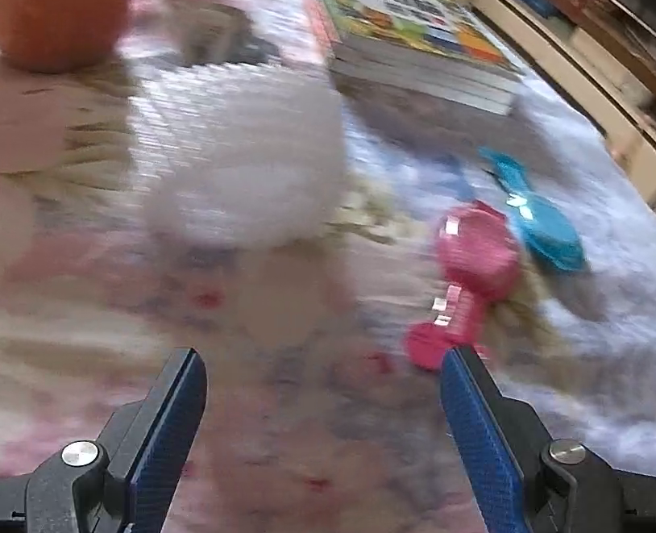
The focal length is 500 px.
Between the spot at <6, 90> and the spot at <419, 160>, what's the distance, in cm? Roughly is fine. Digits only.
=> 24
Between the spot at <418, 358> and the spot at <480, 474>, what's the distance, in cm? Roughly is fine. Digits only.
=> 11
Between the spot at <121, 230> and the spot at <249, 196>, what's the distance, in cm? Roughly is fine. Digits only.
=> 6
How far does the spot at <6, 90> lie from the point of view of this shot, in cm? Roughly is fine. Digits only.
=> 22
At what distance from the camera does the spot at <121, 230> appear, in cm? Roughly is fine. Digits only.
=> 19
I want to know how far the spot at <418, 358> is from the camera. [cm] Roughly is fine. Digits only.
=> 20
